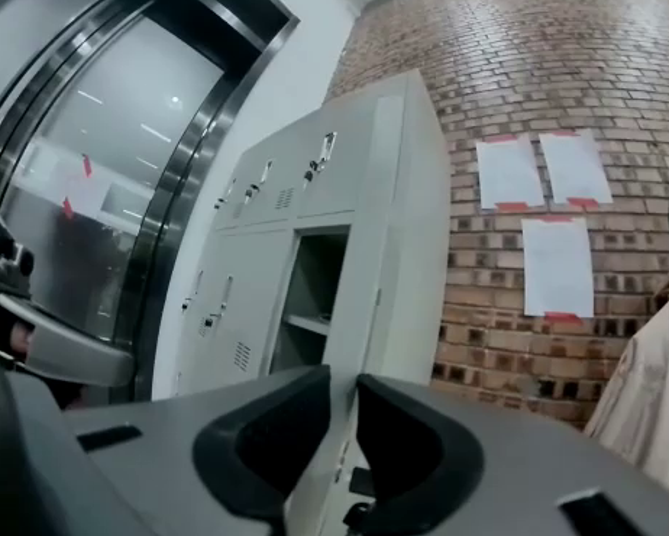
please estimate depth for the point at (440, 97)
Use metres. Number only.

0.860

please estimate depth for the point at (322, 304)
Use metres. Number only.

0.632

please estimate depth for the point at (494, 141)
Use metres. Number only.

0.659

please estimate depth for the point at (261, 312)
Use metres. Number only.

0.525

please estimate depth for the point at (542, 232)
Use metres. Number only.

0.514

please estimate depth for the point at (500, 378)
Use metres. Number only.

0.504

